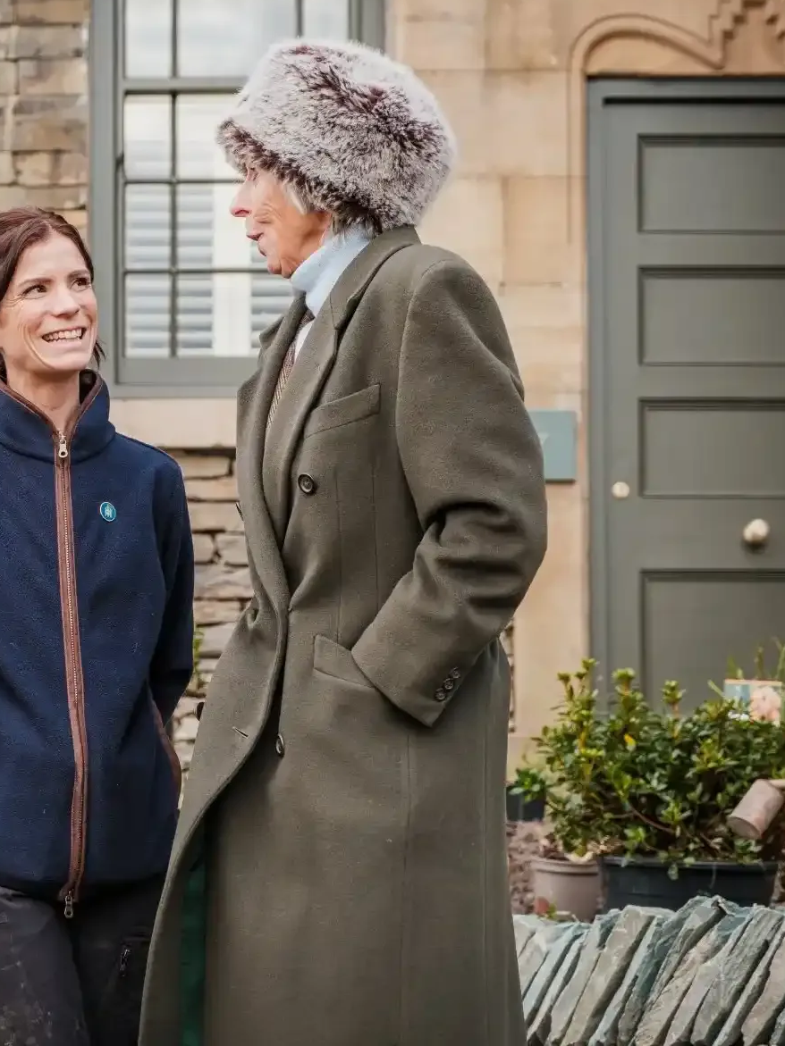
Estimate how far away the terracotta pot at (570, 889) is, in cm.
474.6
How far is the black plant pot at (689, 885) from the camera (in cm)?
441.8
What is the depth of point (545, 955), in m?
4.121
